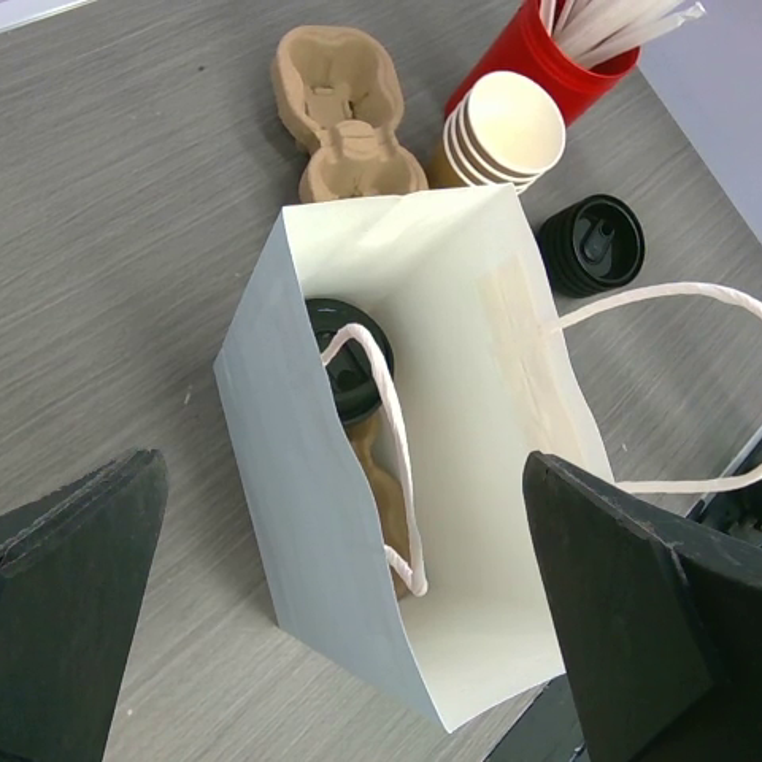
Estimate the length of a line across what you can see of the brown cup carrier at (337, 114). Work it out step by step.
True size ≈ 10.6 cm
Endpoints: (285, 127), (402, 98)
Apparent size = √((402 - 285)² + (127 - 98)²) = 121 px
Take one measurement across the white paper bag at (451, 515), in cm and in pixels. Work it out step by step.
True size ≈ 19.0 cm
Endpoints: (374, 683), (552, 299)
Apparent size = √((552 - 374)² + (683 - 299)²) = 423 px
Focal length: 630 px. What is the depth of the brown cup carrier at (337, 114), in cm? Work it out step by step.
Depth = focal length · true size / apparent size = 630 · 10.6 / 121 = 55.2 cm
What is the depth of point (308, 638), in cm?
38.9
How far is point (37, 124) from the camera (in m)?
0.488
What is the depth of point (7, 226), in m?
0.463
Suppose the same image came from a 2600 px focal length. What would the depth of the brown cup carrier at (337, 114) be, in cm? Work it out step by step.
Depth = focal length · true size / apparent size = 2600 · 10.6 / 121 = 227.8 cm
